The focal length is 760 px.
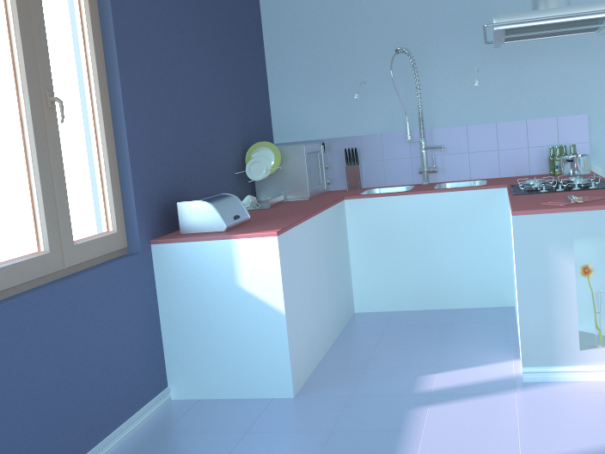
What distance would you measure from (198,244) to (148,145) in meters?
0.52

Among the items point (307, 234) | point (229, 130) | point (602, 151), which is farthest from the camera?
point (602, 151)

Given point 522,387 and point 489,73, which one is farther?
point 489,73

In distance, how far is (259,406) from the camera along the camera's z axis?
11.0 feet

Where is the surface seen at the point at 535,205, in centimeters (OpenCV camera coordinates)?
(104, -9, 335)

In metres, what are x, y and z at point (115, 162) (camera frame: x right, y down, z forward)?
(-0.80, -0.28, 3.30)

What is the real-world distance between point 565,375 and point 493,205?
1526 millimetres

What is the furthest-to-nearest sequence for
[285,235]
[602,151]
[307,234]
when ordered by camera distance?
[602,151]
[307,234]
[285,235]

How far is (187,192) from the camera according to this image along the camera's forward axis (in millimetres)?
3931

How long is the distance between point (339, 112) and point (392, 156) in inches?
19.4

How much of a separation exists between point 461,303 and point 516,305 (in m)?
1.07

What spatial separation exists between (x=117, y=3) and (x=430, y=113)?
8.28 ft

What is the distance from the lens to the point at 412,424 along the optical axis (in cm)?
298

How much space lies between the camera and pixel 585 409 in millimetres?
2937

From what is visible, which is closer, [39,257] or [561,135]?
[39,257]

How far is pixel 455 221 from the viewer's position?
4660 mm

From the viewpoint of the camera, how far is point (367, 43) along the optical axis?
5.23 meters

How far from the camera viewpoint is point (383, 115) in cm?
527

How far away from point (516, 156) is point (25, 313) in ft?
11.6

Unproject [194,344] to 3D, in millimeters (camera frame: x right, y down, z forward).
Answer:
(-492, 535, 3501)

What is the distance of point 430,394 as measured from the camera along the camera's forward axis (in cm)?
328

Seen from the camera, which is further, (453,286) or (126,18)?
(453,286)

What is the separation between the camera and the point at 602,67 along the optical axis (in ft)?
16.0
